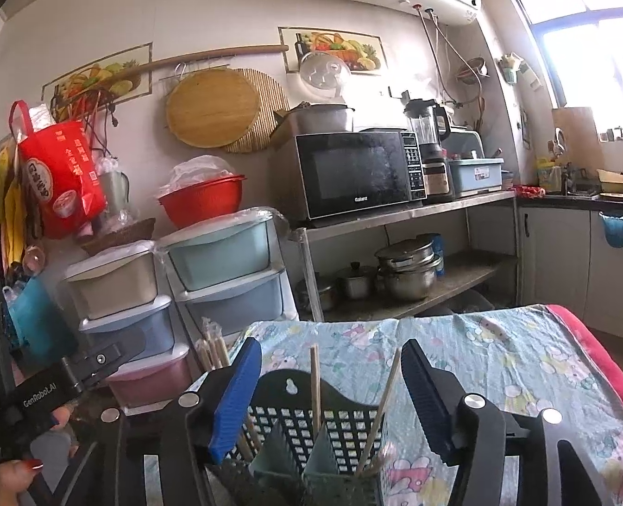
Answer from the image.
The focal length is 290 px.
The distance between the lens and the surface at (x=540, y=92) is 1177 millimetres.
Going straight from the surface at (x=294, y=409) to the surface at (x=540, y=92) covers 2149 millimetres.
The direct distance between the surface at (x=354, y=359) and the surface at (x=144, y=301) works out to 620 millimetres.
